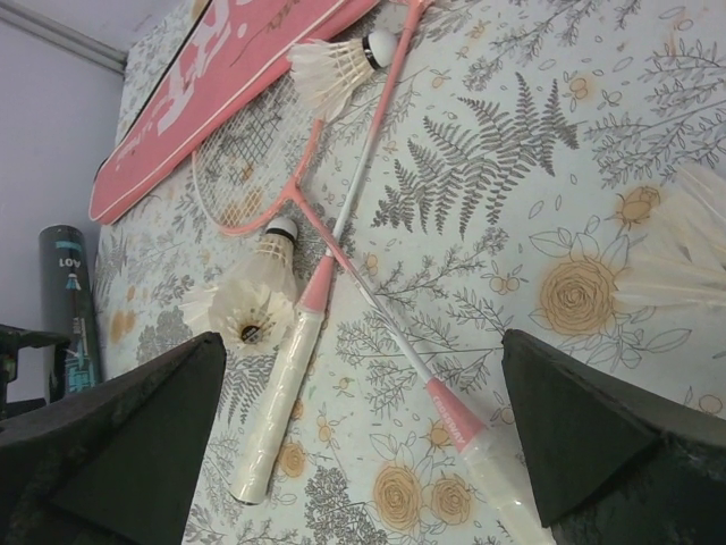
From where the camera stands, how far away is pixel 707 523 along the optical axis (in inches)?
2.37

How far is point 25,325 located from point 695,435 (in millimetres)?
925

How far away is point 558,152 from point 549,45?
7.2cm

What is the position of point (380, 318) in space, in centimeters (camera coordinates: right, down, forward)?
(1.3, 3.3, 35.7)

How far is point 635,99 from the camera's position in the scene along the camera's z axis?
0.862ft

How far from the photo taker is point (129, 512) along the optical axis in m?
0.090

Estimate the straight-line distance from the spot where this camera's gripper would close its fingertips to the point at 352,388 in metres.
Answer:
0.223

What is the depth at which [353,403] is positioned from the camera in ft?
1.176

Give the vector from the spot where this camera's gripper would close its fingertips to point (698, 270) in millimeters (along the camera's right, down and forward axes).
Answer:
(133, -21, 43)

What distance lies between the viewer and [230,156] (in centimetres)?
51.5

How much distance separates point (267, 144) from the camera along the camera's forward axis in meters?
0.475

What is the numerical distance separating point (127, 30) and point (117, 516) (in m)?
0.951

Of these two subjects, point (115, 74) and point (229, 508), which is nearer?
point (229, 508)

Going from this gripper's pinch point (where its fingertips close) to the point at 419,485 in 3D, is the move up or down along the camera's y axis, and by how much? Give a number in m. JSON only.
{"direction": "down", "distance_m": 0.116}

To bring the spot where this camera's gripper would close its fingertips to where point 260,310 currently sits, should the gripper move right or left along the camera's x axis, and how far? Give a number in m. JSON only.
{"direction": "left", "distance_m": 0.080}

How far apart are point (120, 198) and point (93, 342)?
0.206m

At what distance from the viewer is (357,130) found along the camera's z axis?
1.342 ft

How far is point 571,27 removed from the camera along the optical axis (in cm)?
29.6

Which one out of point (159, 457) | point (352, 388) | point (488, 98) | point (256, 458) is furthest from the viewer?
point (256, 458)

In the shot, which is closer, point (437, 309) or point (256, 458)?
point (437, 309)

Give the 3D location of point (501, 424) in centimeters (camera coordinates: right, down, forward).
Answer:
(8.0, 8.7, 28.0)

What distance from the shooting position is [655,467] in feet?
0.229

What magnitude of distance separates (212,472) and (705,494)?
18.54 inches

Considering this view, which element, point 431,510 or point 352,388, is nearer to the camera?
point 431,510

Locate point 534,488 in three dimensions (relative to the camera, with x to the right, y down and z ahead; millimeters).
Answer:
(43, 55, 122)

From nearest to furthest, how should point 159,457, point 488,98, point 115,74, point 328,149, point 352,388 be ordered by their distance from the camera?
1. point 159,457
2. point 488,98
3. point 352,388
4. point 328,149
5. point 115,74

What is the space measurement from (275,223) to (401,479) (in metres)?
0.229
